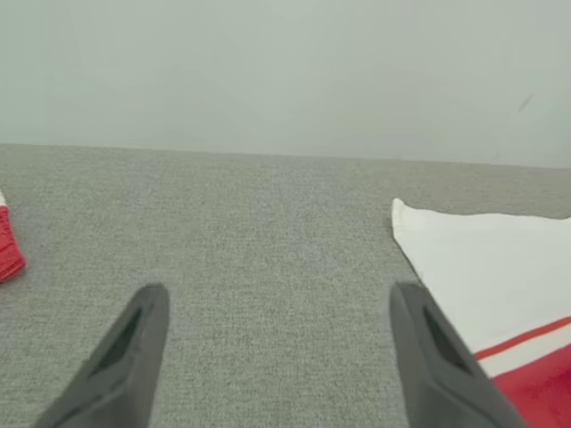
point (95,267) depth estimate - 24.7 cm
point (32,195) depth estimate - 30.4 cm
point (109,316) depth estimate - 21.9 cm
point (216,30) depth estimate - 50.4 cm
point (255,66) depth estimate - 52.2 cm
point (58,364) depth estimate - 19.7 cm
